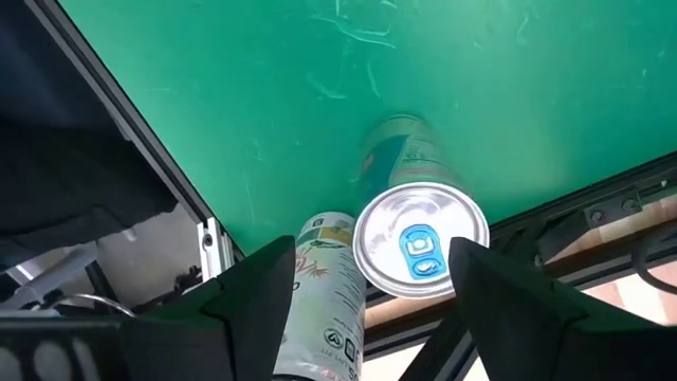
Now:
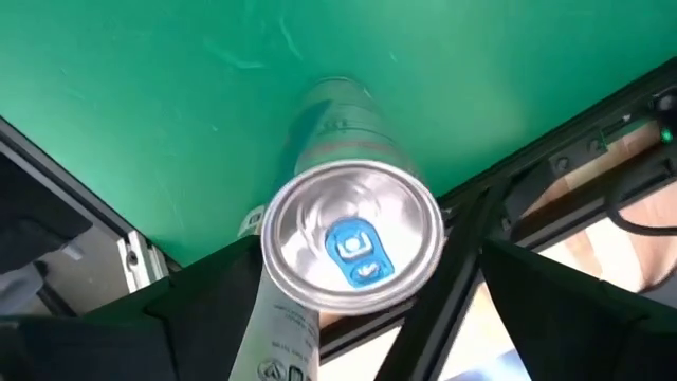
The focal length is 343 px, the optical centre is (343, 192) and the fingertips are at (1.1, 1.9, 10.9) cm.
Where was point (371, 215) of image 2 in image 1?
[436, 224]
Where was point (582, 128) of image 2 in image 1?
[620, 186]
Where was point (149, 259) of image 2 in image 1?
[221, 244]
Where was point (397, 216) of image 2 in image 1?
[454, 228]
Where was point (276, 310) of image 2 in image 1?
[337, 295]
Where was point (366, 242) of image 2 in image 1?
[429, 244]
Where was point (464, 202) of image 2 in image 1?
[501, 237]
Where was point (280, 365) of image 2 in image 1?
[340, 335]
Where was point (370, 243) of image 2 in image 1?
[432, 245]
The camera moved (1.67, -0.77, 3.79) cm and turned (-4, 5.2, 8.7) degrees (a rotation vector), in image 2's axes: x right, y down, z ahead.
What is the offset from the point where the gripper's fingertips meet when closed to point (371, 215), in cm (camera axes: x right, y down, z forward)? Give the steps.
In image 1: (436, 224)
Lens distortion: small
With the camera's turn undone = (436, 224) rotated by (4, -5.2, -8.7) degrees = (405, 188)
Shift in x = 405 − 371 = 34 px
Pixels from centre = 405 − 343 = 62 px
Depth = (focal length × move right − pixels from centre × move ahead) ÷ shift = (343 × 1.67 − 62 × 3.79) ÷ 34 = (572.81 − 234.98) ÷ 34 = 337.83 ÷ 34 = 9.9 cm
Right of the camera = (x − centre x) × depth ÷ focal length = (371 − 343) × 9.9 ÷ 343 = 0.8 cm
Down from the camera = (y − centre y) × depth ÷ focal length = (215 − 192) × 9.9 ÷ 343 = 0.7 cm
From the fingertips = (right, down, depth) − fingertips = (0.8, 0.7, 9.9) − (1.1, 1.9, 10.9) = (-0.3, -1.2, -1.0) cm
Would closing now pinch that exact spot? maybe
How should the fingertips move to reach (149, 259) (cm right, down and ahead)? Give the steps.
In image 1: (221, 244)
Lens distortion: small
With the camera's turn undone = (221, 244) rotated by (4, -5.2, -8.7) degrees = (194, 242)
Shift in x = 194 − 149 = 45 px
Pixels from centre = 194 − 343 = -149 px
Depth = (focal length × move right − pixels from centre × move ahead) ÷ shift = (343 × 1.67 − (-149) × 3.79) ÷ 45 = (572.81 − (-564.71)) ÷ 45 = 1137.52 ÷ 45 = 25.3 cm
Right of the camera = (x − centre x) × depth ÷ focal length = (149 − 343) × 25.3 ÷ 343 = -14.3 cm
Down from the camera = (y − centre y) × depth ÷ focal length = (259 − 192) × 25.3 ÷ 343 = 4.9 cm
From the fingertips = (right, down, depth) − fingertips = (-14.3, 4.9, 25.3) − (1.1, 1.9, 10.9) = (-15.4, 3.0, 14.4) cm
Would closing now pinch that exact spot? no
